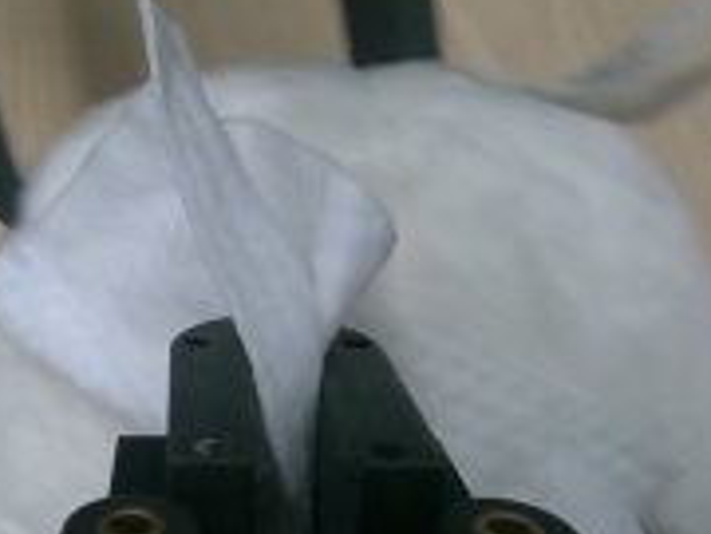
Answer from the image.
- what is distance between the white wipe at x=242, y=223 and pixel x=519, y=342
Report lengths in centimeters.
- roughly 4.2cm
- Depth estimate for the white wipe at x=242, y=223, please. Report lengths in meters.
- roughly 0.099m
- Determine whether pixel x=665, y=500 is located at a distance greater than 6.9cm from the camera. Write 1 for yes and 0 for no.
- 1
